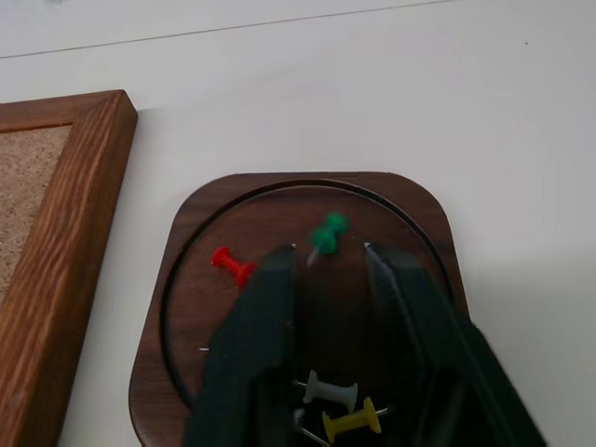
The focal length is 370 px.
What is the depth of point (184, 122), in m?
0.17
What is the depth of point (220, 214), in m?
0.13
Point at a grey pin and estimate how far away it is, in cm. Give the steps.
Position in the image: (331, 390)
Edges: (305, 386), (356, 396)
Apparent span = sqrt((356 - 305)^2 + (396 - 386)^2) = 52 px
Real span ≈ 1.3 cm
Depth = focal length * real span / apparent span = 370 * 1.3 / 52 = 9.2 cm
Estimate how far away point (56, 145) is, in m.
0.16
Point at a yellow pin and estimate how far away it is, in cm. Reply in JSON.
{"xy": [354, 422], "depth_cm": 8.5}
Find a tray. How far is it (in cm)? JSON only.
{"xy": [182, 372], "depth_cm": 9.8}
